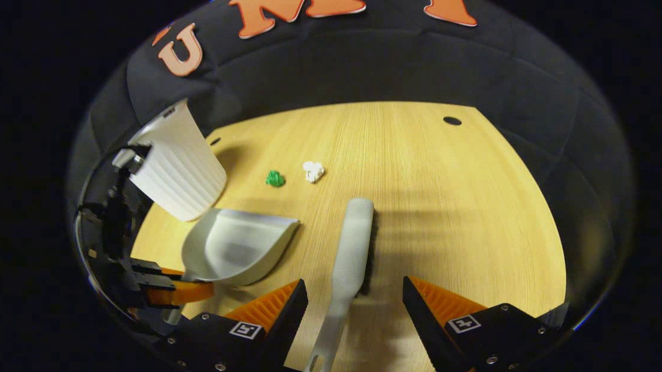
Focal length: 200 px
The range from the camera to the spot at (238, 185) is 39.8 centimeters.
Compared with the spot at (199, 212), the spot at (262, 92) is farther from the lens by 21.4 centimeters.
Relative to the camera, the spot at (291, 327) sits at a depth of 8.7 centimeters.
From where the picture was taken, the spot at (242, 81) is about 51.3 centimeters away.
